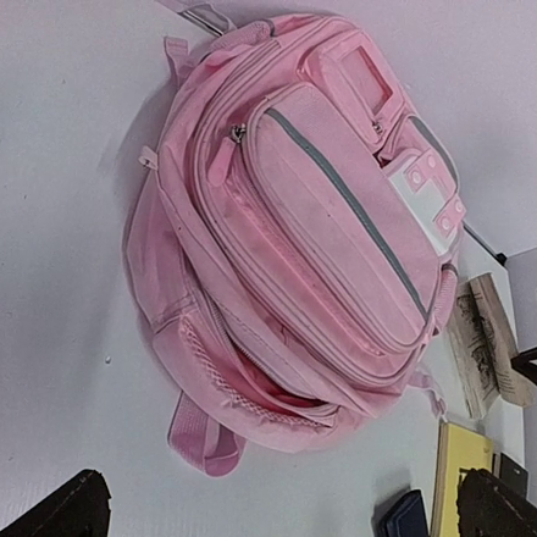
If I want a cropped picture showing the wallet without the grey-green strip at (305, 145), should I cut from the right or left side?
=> Left.
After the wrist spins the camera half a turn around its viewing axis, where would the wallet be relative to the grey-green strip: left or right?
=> Left.
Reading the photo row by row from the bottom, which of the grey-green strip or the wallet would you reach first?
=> The wallet.
